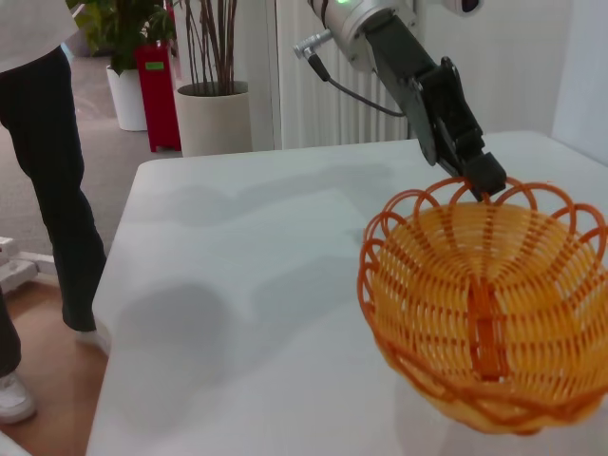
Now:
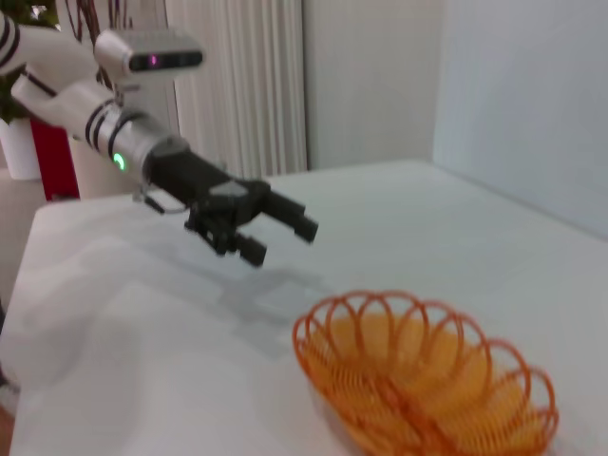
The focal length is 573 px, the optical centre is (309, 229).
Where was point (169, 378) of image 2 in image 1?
[258, 349]
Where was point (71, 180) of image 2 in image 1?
[175, 134]
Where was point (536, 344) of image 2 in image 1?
out of view
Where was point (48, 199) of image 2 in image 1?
[153, 150]
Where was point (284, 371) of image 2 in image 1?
[377, 357]
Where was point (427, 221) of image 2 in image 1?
[543, 203]
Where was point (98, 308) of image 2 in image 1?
[192, 268]
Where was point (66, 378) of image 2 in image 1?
[158, 338]
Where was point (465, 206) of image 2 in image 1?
[588, 188]
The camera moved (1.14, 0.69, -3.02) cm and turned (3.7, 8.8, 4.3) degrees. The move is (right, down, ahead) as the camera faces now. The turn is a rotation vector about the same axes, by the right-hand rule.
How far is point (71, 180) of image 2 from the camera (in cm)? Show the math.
Match in image 1: (175, 134)
Lens distortion: small
With the camera's turn undone = (175, 134) rotated by (-3.7, -8.8, -4.3) degrees = (74, 182)
Disparity in x = 74 − 71 = 3 px, too small to triangulate
Depth by eye ≈ 288.3 cm
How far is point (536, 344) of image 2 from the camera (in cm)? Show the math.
Match in image 1: out of view, so can't triangulate
Depth by eye ≈ 43.7 cm
